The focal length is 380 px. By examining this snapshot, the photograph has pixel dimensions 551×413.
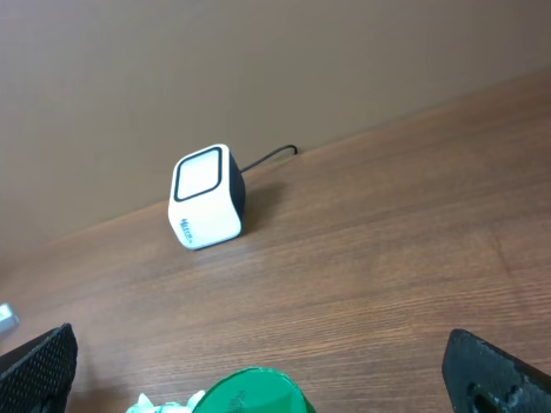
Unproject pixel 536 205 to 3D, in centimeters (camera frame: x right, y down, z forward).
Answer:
(21.9, -0.1, 32.8)

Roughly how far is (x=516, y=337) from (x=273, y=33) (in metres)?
0.461

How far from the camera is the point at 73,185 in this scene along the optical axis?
27.93 inches

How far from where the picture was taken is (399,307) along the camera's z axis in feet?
0.981

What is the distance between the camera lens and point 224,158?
19.93 inches

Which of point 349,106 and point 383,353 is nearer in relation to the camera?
point 383,353

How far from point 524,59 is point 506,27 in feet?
0.169

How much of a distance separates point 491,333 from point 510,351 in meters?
0.016

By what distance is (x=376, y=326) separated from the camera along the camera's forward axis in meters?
0.293

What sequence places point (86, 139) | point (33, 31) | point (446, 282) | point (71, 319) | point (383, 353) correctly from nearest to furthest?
point (383, 353) < point (446, 282) < point (71, 319) < point (33, 31) < point (86, 139)

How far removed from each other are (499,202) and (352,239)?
13.5 centimetres

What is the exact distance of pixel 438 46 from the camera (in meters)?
0.524

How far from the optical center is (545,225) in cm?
30.7

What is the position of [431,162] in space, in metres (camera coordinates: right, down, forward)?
(0.179, -0.050, 0.446)

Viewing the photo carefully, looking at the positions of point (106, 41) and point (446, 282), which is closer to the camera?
point (446, 282)

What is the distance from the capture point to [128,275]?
1.700 feet

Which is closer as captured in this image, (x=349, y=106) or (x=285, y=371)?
(x=285, y=371)

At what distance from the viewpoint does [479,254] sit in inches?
12.17

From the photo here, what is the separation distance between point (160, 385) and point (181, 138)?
41.2 centimetres

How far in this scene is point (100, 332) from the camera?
0.433 m

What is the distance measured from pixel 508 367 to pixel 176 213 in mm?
436

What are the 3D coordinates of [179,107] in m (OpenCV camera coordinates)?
(-0.154, -0.158, 0.606)

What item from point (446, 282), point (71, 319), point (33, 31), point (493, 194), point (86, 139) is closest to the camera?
point (446, 282)
